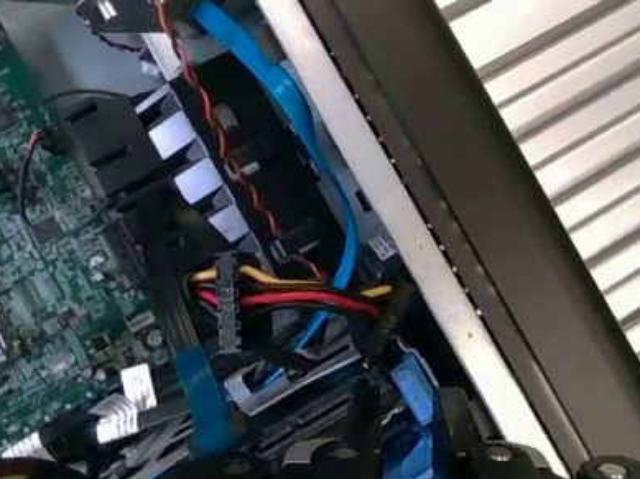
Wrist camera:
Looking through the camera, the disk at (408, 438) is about 22 centimetres away.
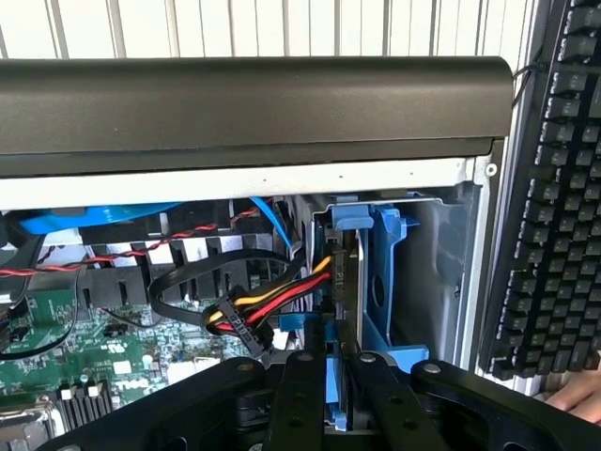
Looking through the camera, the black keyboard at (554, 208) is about 32 centimetres away.
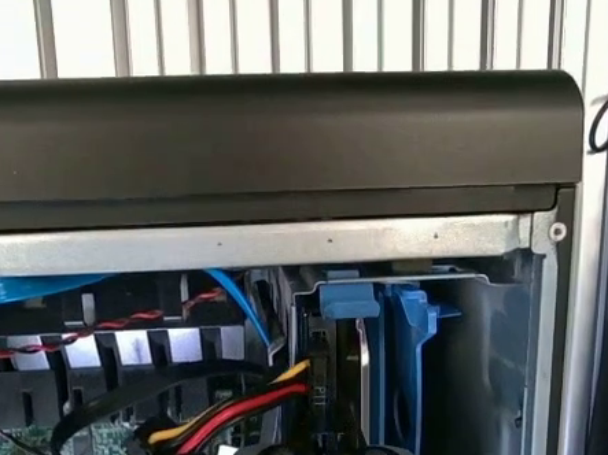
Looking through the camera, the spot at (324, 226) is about 14 centimetres away.
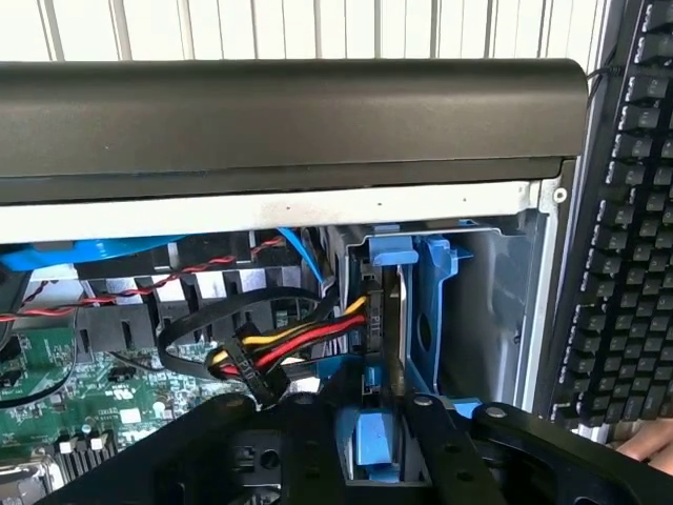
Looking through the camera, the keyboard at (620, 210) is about 30 centimetres away.
